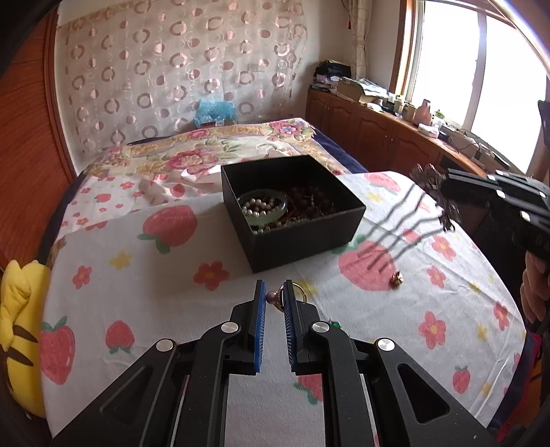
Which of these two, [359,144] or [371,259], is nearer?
[371,259]

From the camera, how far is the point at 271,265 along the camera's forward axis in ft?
0.687

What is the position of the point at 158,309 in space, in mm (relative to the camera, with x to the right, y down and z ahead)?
(-110, 71, 169)

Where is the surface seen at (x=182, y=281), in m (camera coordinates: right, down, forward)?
(-0.093, 0.047, 0.194)

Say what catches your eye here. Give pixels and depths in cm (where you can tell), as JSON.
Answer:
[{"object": "bed", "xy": [137, 281], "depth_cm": 18.6}, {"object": "black box", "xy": [303, 234], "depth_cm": 19.3}, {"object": "small gold trinket", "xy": [396, 276], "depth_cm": 20.9}, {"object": "yellow plush", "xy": [19, 326]}]

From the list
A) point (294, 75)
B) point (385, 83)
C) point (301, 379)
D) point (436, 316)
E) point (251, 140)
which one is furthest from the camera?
point (294, 75)

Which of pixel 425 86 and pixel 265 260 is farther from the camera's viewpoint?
pixel 425 86

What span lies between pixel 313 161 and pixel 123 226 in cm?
27.9

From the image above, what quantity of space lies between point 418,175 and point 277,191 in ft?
0.648

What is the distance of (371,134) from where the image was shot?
1.362 metres

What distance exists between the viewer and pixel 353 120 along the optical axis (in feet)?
4.856

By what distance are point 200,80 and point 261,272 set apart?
1.957 m

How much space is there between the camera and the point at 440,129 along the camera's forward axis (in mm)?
1058

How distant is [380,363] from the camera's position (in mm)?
52

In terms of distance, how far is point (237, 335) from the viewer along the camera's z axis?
74 millimetres

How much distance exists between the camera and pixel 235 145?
3.473 feet

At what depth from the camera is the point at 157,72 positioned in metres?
1.173

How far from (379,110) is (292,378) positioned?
1767 mm
